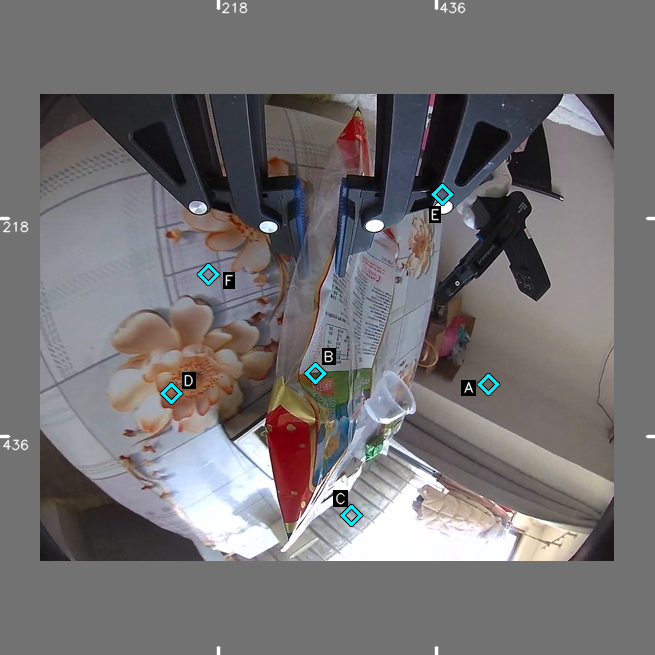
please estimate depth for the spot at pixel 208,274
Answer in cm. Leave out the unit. 11.0
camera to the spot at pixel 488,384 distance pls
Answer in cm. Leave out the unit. 115.3
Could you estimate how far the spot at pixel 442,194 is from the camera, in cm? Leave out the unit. 5.8
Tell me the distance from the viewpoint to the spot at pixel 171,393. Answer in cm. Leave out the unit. 11.3
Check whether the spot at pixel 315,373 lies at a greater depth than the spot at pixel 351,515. No
